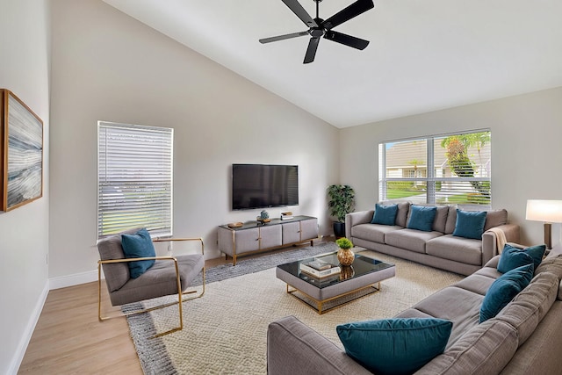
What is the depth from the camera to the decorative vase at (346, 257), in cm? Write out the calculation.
Edges: (336, 257), (354, 257)
True size across the view ≈ 20.3 cm
Apparent size = 354 - 336 = 18 px
Focal length ≈ 270 px
Depth = focal length · true size / apparent size = 270 · 20.3 / 18 = 304.5 cm
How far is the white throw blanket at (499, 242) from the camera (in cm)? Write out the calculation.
Edges: (490, 228), (501, 252)
True size across the view ≈ 32.8 cm
Apparent size = √((501 - 490)² + (252 - 228)²) = 26 px
Depth = focal length · true size / apparent size = 270 · 32.8 / 26 = 340.6 cm
